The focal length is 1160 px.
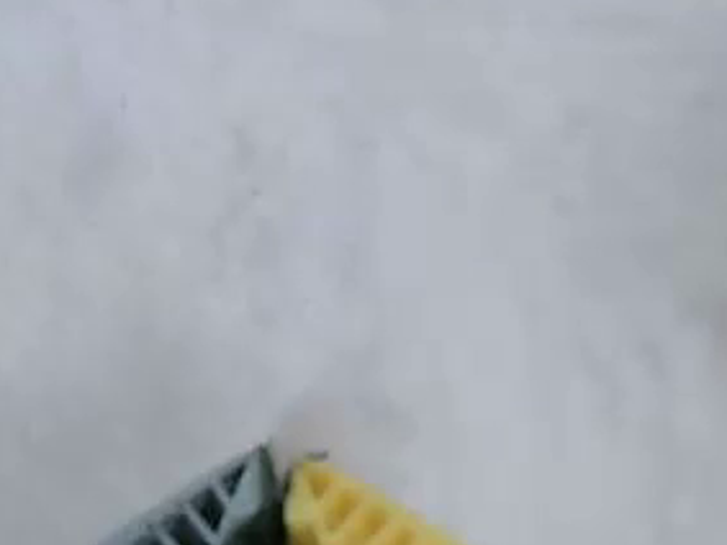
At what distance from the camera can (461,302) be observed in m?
0.178

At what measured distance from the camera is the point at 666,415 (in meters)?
0.168

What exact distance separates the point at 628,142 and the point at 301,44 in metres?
0.057

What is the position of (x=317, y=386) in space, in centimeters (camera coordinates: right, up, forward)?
(-0.7, -1.7, 17.5)

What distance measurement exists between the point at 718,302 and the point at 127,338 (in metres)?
0.090

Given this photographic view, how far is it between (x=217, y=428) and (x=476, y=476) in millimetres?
39

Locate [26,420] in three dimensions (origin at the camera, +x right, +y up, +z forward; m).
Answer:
(-0.052, -0.023, 0.178)

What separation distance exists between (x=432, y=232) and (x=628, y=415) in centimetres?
4.1

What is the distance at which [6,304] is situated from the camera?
0.608ft

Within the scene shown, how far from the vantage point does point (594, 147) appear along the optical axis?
18.5 cm

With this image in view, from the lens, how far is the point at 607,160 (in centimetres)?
18.4

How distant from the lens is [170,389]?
17.7 centimetres

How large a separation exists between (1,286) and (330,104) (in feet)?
0.201

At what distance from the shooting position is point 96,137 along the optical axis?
19.5cm

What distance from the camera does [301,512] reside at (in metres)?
0.120

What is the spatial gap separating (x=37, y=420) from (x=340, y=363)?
0.156ft

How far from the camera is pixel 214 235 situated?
0.186 meters

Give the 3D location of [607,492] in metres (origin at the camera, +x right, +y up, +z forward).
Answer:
(0.035, -0.031, 0.165)
